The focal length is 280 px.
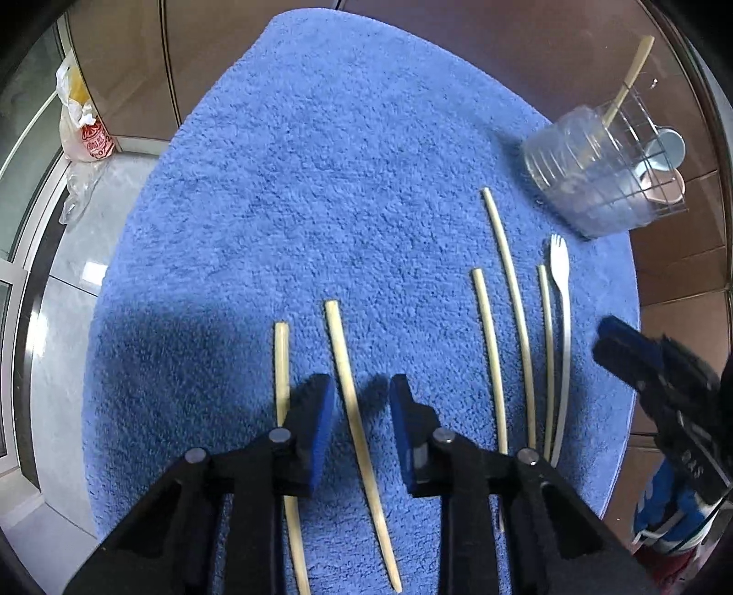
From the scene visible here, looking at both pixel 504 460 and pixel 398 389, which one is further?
pixel 398 389

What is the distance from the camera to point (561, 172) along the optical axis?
0.16 m

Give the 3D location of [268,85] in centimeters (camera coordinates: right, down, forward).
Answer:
(-6.1, -14.2, 13.0)

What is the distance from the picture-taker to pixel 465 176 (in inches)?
6.62

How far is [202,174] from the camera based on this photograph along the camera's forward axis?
0.370 feet

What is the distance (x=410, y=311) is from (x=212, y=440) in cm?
11.2

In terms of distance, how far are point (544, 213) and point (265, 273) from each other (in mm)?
226

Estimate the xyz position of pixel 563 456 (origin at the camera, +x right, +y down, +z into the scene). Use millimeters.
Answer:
(175, 130, 174)

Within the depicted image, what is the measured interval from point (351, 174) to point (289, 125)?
0.05 meters

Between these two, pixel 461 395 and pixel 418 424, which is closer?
pixel 418 424

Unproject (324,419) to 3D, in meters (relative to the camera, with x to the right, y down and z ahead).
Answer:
(-0.014, 0.039, 0.093)

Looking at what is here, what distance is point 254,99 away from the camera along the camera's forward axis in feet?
0.41

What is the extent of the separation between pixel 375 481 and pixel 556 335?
0.17 m

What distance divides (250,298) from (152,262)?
52mm

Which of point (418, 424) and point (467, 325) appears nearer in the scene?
point (418, 424)

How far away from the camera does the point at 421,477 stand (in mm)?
67

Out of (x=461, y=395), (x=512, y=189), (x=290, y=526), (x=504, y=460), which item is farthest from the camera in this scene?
(x=512, y=189)

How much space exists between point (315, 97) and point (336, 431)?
19.1cm

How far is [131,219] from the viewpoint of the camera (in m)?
0.10

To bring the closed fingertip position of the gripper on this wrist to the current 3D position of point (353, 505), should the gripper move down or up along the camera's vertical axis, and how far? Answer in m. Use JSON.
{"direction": "down", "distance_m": 0.063}

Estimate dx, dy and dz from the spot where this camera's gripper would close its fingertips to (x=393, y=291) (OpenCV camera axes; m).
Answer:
(0.015, -0.043, 0.007)

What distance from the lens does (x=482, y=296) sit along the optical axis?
152mm

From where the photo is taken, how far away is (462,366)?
0.14m

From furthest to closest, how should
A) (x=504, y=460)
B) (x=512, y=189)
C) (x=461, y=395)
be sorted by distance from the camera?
(x=512, y=189) → (x=461, y=395) → (x=504, y=460)

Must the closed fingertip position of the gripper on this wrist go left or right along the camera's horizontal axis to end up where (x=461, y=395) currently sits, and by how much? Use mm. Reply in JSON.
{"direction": "right", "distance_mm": 54}

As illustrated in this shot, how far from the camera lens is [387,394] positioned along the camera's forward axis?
0.13m

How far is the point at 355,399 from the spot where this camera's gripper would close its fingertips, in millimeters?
12
